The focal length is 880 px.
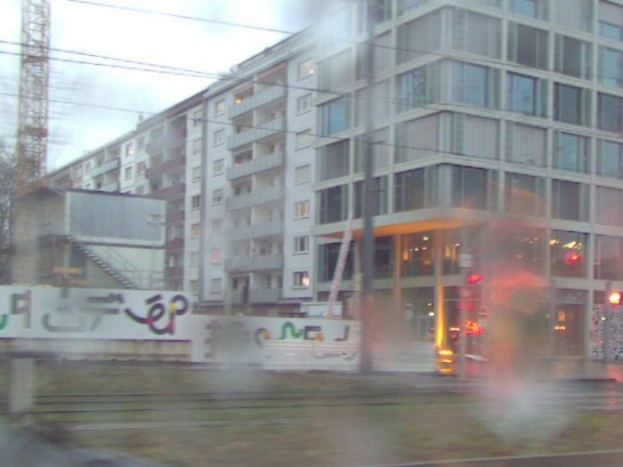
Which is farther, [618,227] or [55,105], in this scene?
[618,227]

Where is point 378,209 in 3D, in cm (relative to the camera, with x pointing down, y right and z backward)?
(-142, 433, -5871)

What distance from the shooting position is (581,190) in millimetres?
61225

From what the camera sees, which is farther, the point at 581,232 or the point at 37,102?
the point at 581,232

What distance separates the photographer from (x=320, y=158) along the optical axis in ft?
213

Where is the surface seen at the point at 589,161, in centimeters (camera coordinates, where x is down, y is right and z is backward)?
(-455, 1871, -6155)

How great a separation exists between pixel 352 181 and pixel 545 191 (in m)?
12.8

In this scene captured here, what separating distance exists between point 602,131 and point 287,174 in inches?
1057

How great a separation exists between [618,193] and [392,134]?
17.3 meters

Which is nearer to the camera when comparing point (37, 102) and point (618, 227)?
point (37, 102)

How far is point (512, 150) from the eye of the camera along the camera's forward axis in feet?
190

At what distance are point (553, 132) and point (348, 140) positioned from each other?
13.5 m

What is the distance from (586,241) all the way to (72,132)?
55.5 m

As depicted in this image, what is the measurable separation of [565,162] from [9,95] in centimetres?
5477

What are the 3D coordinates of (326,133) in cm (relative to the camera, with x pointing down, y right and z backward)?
(-685, 96, -6460)

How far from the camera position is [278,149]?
258 feet

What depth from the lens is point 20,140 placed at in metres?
9.69

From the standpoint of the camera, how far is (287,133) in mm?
78124

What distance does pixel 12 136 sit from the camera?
31.7 feet

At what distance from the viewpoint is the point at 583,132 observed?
61.8 meters

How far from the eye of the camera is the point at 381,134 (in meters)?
59.4
